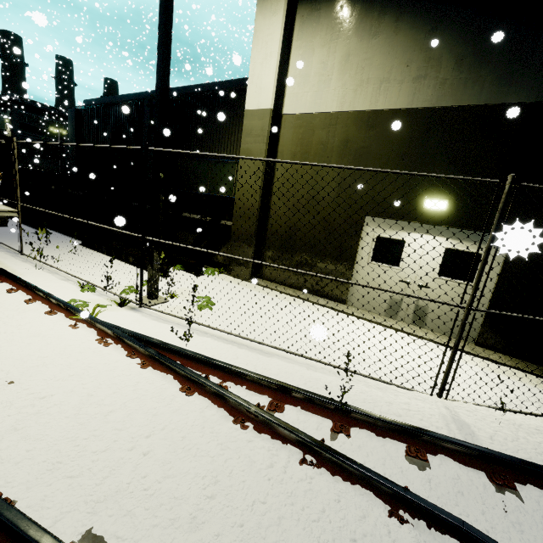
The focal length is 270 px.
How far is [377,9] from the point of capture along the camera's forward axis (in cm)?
636

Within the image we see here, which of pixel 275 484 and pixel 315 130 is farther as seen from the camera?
pixel 315 130

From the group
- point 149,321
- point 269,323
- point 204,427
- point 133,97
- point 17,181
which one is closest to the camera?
point 204,427

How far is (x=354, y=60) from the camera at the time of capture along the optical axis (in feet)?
22.1

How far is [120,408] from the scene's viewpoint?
2814mm

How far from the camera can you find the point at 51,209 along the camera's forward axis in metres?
15.8

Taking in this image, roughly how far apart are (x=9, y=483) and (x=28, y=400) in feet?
3.19

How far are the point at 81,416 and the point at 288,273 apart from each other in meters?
6.41

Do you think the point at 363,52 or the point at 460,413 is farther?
the point at 363,52

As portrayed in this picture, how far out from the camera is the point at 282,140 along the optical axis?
26.3 ft

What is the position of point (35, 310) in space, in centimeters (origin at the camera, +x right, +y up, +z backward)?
(-396, -65, -455)

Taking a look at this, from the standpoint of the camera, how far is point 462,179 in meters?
3.35

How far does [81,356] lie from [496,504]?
4629 millimetres

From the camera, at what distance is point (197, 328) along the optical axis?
5113mm

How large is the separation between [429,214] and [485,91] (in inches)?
101

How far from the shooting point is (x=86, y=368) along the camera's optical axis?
3.33 metres

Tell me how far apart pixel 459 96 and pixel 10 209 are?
9623 mm

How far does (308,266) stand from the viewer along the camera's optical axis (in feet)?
26.5

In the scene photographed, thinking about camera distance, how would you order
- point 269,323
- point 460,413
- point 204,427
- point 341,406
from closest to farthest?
point 204,427
point 341,406
point 460,413
point 269,323

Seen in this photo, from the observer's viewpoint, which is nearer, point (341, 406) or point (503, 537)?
point (503, 537)

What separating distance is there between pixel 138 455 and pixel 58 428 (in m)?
0.83

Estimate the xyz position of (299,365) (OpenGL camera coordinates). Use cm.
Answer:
(42, -144, -416)

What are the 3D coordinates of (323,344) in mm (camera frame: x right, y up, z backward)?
(1010, -1405, -5258)
